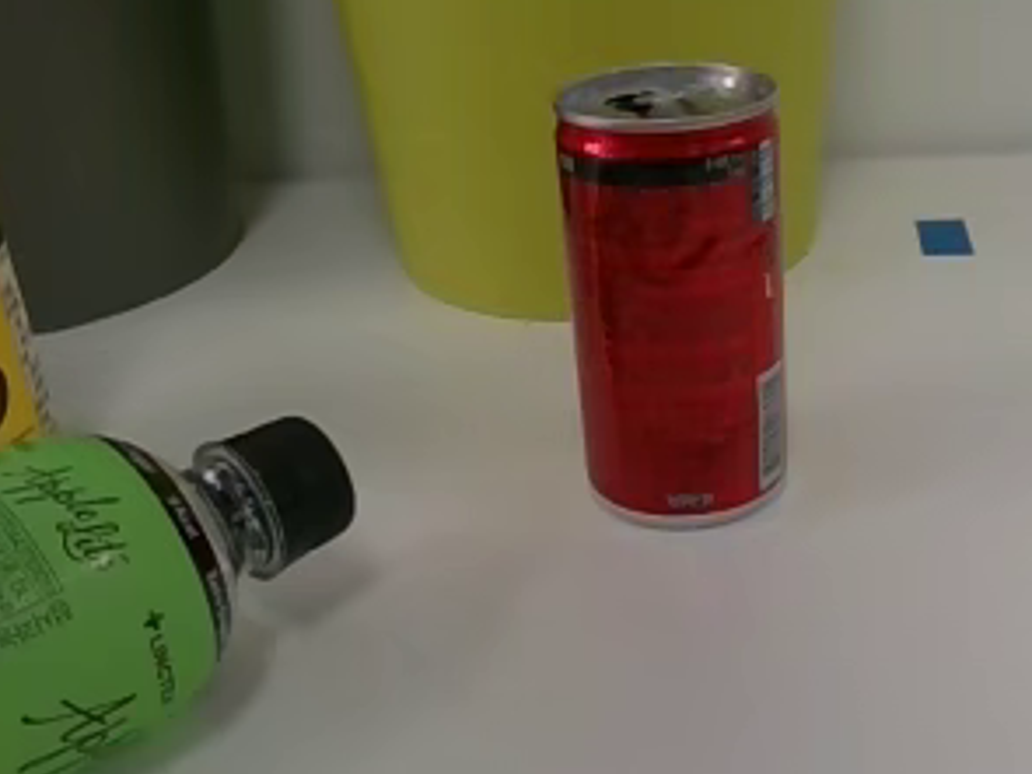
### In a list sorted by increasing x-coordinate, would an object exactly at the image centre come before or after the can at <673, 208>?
Before.

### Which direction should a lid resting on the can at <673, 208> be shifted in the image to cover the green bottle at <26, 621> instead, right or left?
Left.

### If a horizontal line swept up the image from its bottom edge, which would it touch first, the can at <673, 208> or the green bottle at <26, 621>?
The green bottle.

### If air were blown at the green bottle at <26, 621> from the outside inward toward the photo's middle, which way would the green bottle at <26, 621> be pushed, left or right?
Right.

